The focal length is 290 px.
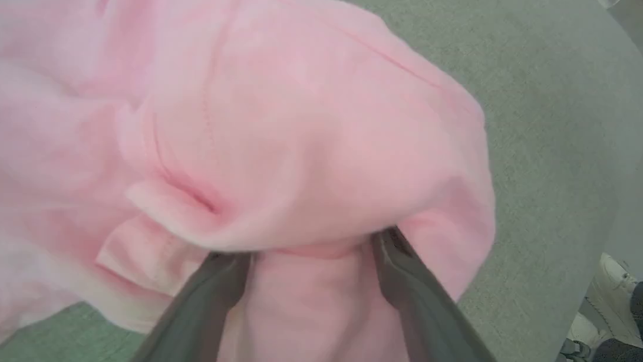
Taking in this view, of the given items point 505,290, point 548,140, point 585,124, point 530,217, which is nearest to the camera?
point 505,290

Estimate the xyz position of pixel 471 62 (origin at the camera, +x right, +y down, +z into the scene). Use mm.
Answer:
(108, -86, 207)

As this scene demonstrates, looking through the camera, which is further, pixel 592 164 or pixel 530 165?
pixel 592 164

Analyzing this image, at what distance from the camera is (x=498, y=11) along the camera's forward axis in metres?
0.24

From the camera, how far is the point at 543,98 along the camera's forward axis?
0.738ft

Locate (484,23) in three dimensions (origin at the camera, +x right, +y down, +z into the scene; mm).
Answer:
(132, -128, 230)

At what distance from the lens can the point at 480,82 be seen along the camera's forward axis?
203 millimetres

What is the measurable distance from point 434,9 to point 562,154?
14.7 cm

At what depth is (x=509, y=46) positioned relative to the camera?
0.758 feet

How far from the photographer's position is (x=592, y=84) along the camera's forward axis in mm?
258

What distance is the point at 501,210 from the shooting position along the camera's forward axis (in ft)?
0.57

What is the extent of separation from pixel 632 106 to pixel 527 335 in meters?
0.28

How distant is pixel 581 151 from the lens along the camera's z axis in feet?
0.74

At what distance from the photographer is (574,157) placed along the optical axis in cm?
22.0

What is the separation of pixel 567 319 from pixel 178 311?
0.22 m

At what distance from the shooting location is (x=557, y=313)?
174mm

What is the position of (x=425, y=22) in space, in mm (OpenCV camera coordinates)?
(74, -114, 206)

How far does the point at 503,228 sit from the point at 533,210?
0.118ft

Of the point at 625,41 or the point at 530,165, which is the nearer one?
the point at 530,165

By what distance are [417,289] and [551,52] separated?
0.29m

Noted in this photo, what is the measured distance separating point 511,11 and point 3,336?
1.241ft

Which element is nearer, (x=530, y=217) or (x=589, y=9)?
(x=530, y=217)

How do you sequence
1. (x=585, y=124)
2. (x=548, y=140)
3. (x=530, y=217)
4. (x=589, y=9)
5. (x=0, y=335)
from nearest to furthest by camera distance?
1. (x=0, y=335)
2. (x=530, y=217)
3. (x=548, y=140)
4. (x=585, y=124)
5. (x=589, y=9)
